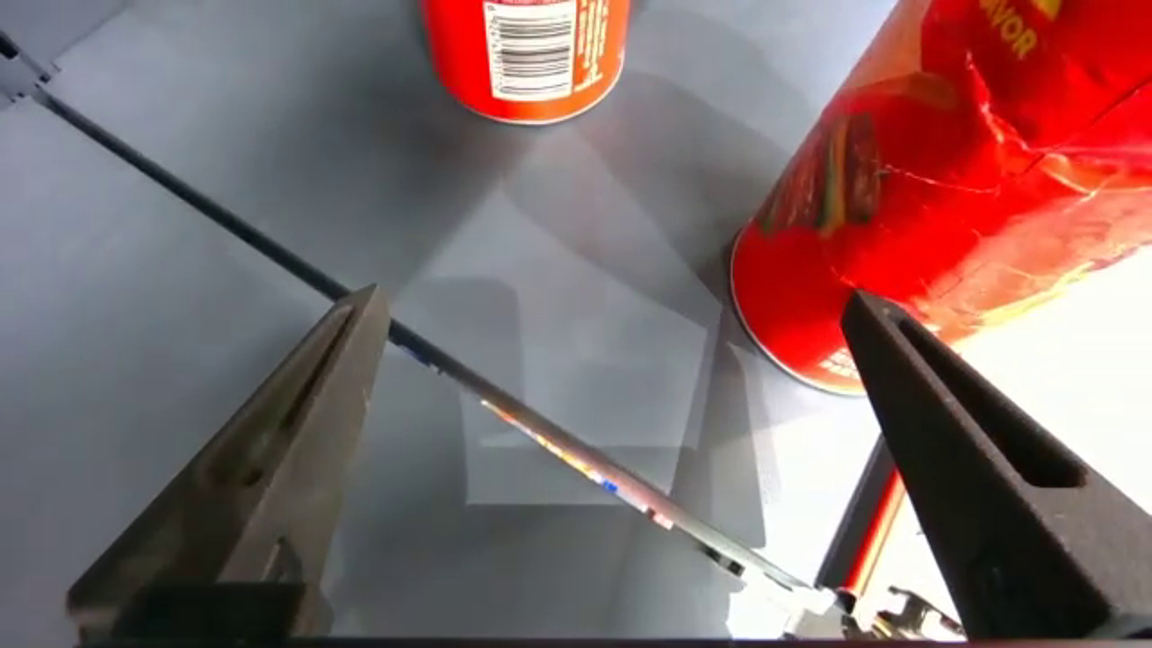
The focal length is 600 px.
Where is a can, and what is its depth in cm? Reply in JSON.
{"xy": [526, 53], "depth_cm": 17.1}
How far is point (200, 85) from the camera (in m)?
0.201
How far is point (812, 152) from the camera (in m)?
0.132
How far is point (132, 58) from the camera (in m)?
0.205
